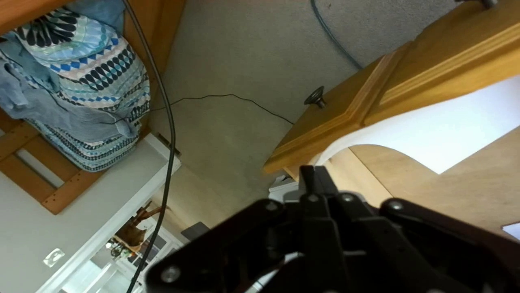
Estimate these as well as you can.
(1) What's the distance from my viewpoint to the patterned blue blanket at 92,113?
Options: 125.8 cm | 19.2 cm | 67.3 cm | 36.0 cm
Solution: 125.8 cm
